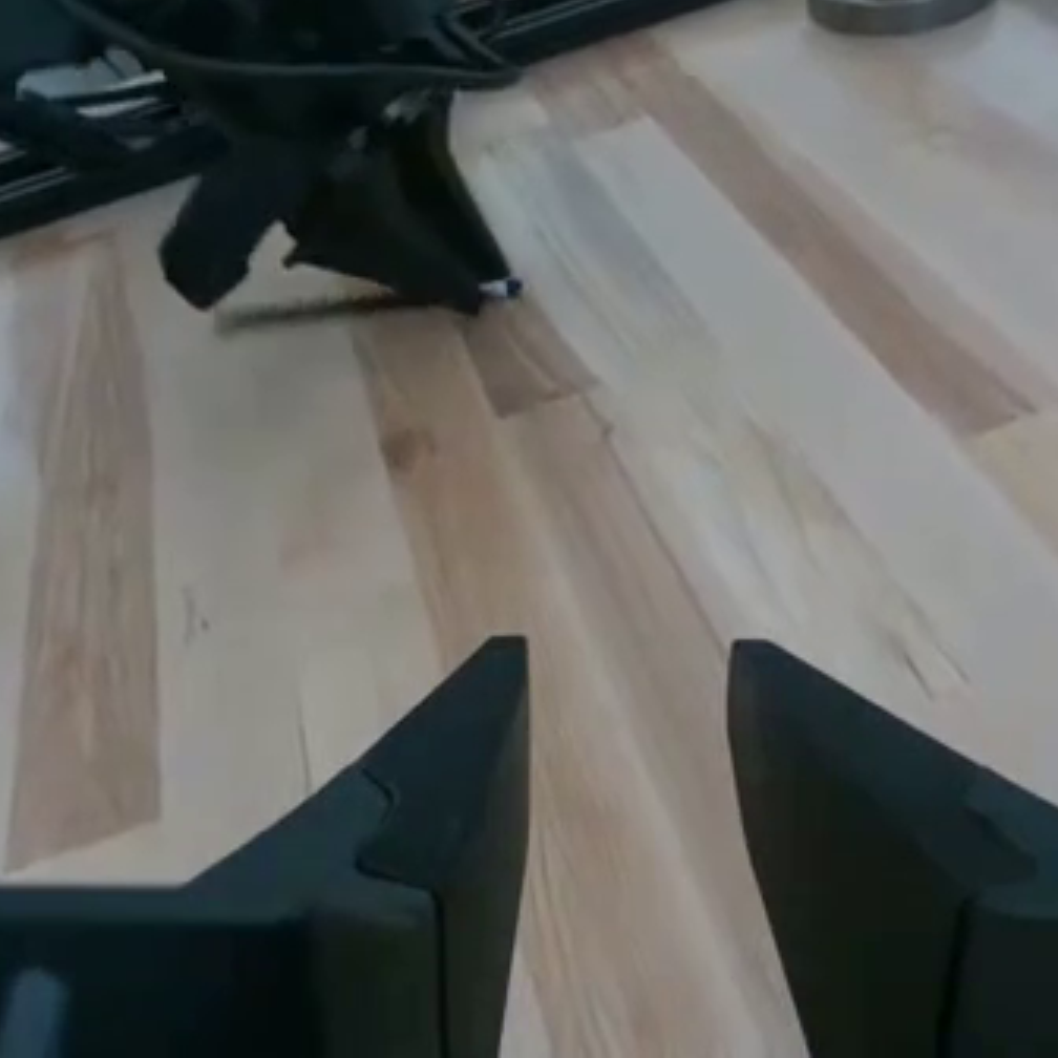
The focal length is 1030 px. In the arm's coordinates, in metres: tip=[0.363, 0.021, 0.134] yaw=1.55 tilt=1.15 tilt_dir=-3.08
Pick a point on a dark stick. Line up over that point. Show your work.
Dark stick: pixel (351, 300)
Where the gripper would land: below the picture
Offset right in the picture ≈ -0.115 m
Offset up in the picture ≈ 0.307 m
Picture right, in the arm's axes = (cos(yaw), sin(yaw)) = (cos(1.55), sin(1.55)) = (0.021, 1.000)
Picture up, in the arm's axes = (-sin(yaw), cos(yaw)) = (-1.000, 0.021)
Move = offset right × picture right + offset up × picture up = -0.115 × (0.021, 1.000) + 0.307 × (-1.000, 0.021) = (-0.309, -0.109) m
Goal = tip + move = (0.363, 0.021) + (-0.309, -0.109) = (0.054, -0.088) m
Distance to move = √((-0.309)² + (-0.109)²) = 0.328 m
Lined up to begin with (within 0.02 m)? 0.328 ≥ 0.02, so no
